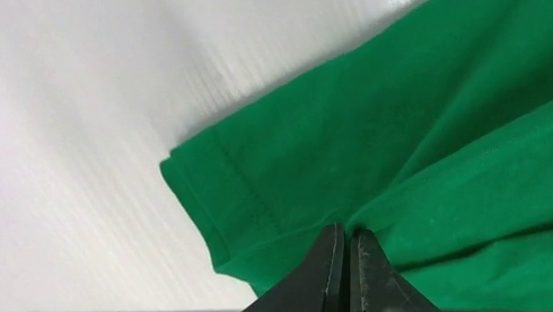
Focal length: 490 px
[INFO] closer: the spot at pixel column 459, row 299 or the spot at pixel column 375, row 303: the spot at pixel column 375, row 303
[INFO] the spot at pixel column 270, row 217/the spot at pixel column 298, row 5 farther from lens: the spot at pixel column 270, row 217
[INFO] Euclidean distance the spot at pixel column 298, row 5 to the spot at pixel column 104, row 196: 128 millimeters
[INFO] depth to the spot at pixel column 104, row 196: 243 millimeters
[INFO] depth reading for the spot at pixel column 398, row 253: 220 millimeters
[INFO] lens-to-spot at pixel column 516, row 170 distance: 198 millimeters
[INFO] the spot at pixel column 270, row 217 / the spot at pixel column 516, row 170 distance: 112 millimeters
